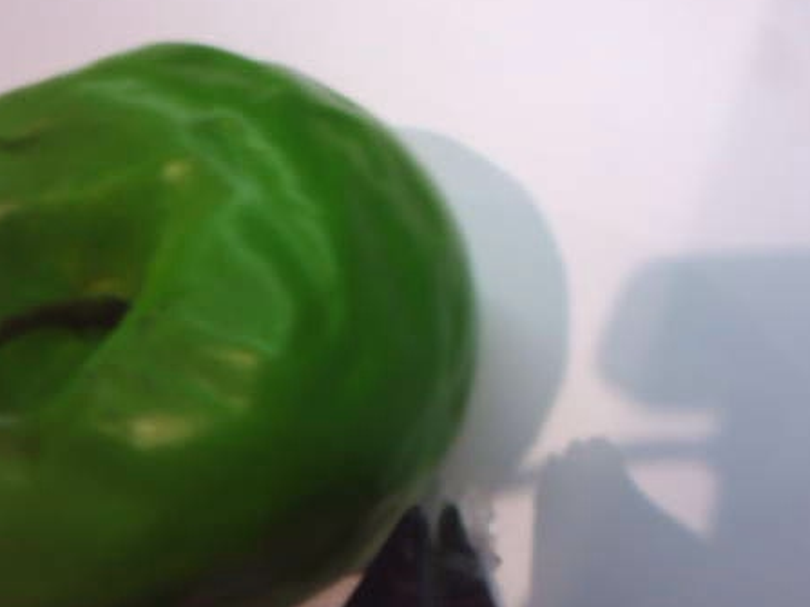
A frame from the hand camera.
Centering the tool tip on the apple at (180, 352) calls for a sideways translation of 1 in to the left.
